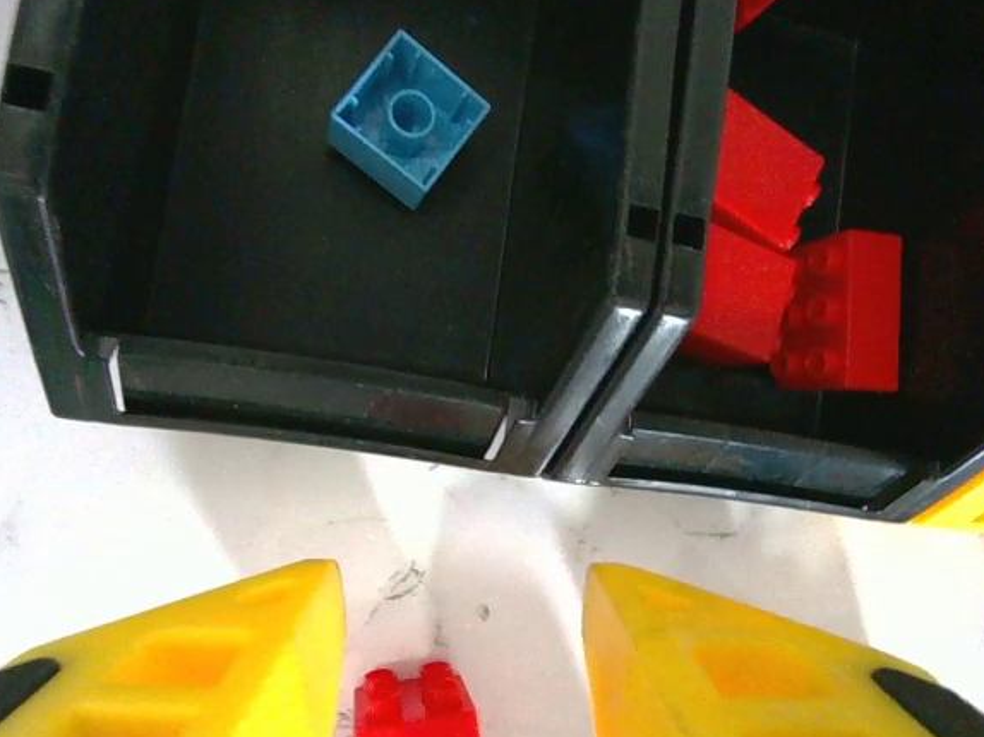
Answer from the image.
[request] Which is closer to the fingertips of the gripper in this image, the blue brick at pixel (x=408, y=115) or the red lego at pixel (x=842, y=323)?
[reply] The blue brick.
[request] Will moving the gripper forward by 20 centimetres undershoot the small red studded plastic brick at pixel (x=770, y=172) at the fingertips? (yes/no)
[reply] No.
[request] one word, left or right: which side of the blue brick at pixel (x=408, y=115) is the small red studded plastic brick at pixel (x=770, y=172) on in the picture?
[reply] Right.
[request] For moving the red lego at pixel (x=842, y=323) to the small red studded plastic brick at pixel (x=770, y=172), state the direction in the image: up or down.
[reply] Up.
